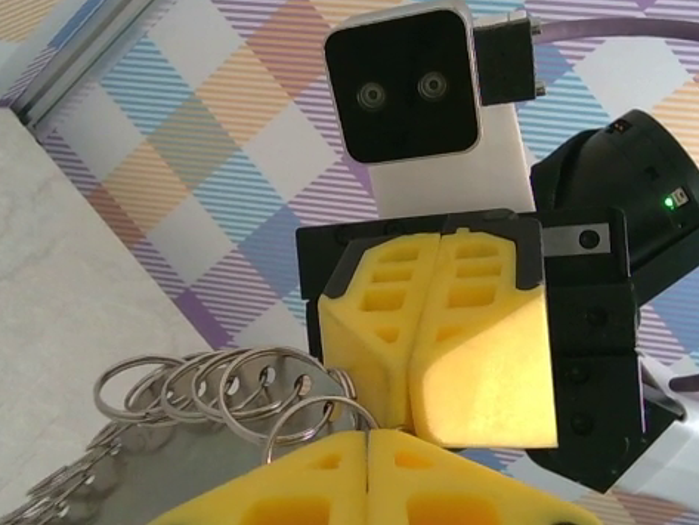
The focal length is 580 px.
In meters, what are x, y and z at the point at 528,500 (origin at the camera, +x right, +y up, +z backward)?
(0.021, -0.028, -0.069)

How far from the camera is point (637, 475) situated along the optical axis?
0.282m

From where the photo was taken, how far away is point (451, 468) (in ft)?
0.254

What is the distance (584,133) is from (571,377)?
0.129m

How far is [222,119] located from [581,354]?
0.613 meters

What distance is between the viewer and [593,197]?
0.757 feet

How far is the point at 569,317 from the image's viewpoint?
0.171m

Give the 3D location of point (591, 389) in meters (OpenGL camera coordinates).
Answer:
(0.071, -0.037, -0.168)

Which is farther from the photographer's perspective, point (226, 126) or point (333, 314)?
point (226, 126)

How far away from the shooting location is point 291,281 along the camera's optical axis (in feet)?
2.432

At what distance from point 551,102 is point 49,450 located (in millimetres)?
585

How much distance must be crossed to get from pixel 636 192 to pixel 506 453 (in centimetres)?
59.0

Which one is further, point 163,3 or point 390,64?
point 163,3

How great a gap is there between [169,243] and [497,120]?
64.8cm

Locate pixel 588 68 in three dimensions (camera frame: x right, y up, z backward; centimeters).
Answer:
(26.1, 21.1, -61.7)

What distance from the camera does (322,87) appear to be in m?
0.674

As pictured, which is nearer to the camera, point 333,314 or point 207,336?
point 333,314

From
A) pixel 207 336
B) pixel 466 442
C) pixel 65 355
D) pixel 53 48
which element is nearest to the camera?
pixel 466 442

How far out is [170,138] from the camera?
722 mm

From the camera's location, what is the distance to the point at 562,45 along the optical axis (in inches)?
24.24

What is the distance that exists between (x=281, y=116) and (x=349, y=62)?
54.9 centimetres

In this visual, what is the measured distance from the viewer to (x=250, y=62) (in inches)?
26.82

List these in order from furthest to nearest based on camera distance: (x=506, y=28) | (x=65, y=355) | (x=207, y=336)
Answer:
(x=207, y=336) > (x=65, y=355) > (x=506, y=28)
